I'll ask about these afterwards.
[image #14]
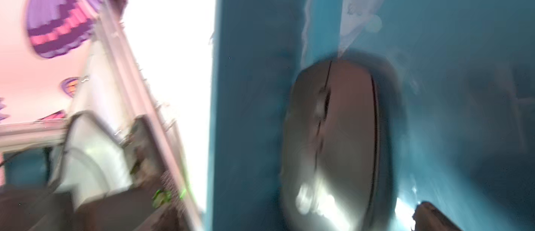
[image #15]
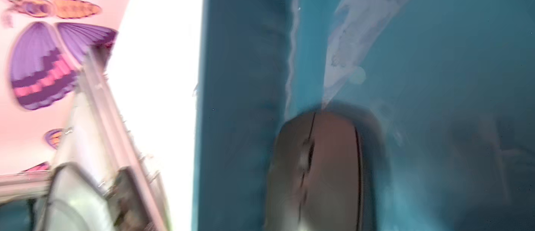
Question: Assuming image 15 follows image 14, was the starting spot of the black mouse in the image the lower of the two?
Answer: no

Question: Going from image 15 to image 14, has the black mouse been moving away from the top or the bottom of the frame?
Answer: the bottom

